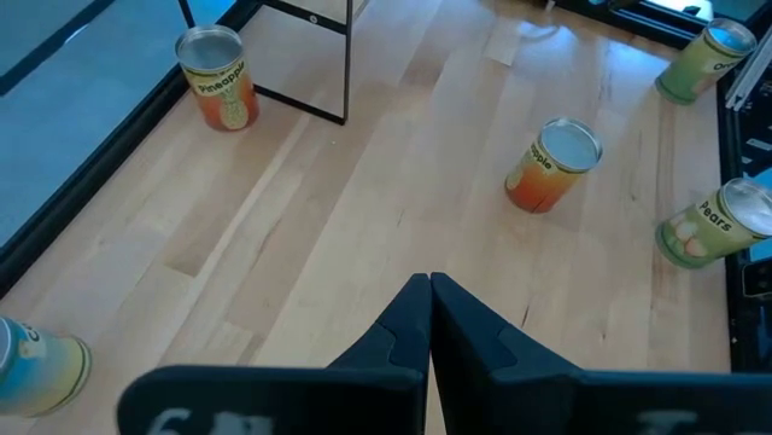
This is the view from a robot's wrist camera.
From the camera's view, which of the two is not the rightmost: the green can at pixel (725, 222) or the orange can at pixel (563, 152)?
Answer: the orange can
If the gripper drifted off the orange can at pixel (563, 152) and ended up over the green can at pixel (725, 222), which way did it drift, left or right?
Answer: right
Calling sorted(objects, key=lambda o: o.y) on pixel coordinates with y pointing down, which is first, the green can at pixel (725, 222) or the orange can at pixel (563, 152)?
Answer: the orange can
